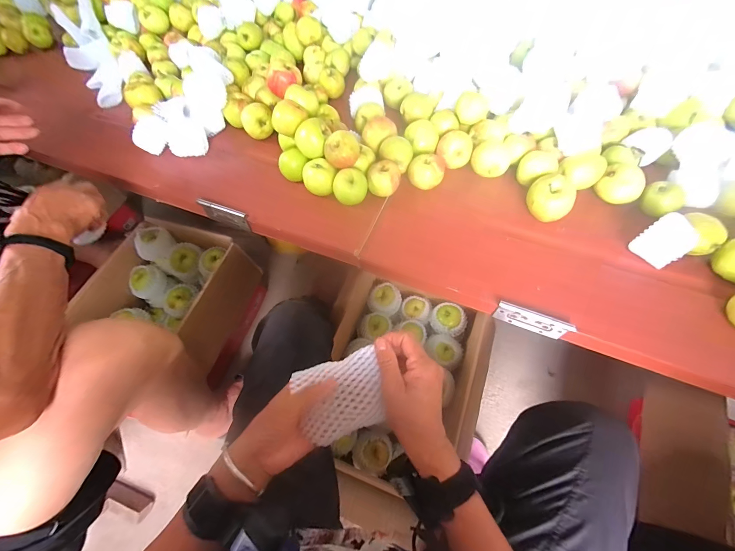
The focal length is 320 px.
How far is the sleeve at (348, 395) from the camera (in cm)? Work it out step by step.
Opposite edges: (291, 392), (377, 360)
Actual size: about 9.6 cm
Apparent size = sqrt((377 - 291)^2 + (392 - 360)^2) = 92 px
Distance from the camera = focal length * actual size / apparent size = 320 * 9.6 / 92 = 33.4 cm
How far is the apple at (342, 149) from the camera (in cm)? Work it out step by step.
Opposite edges: (341, 129), (341, 169)
Actual size: about 6.7 cm
Apparent size = 169 - 129 = 40 px
Distance from the camera = focal length * actual size / apparent size = 320 * 6.7 / 40 = 53.6 cm
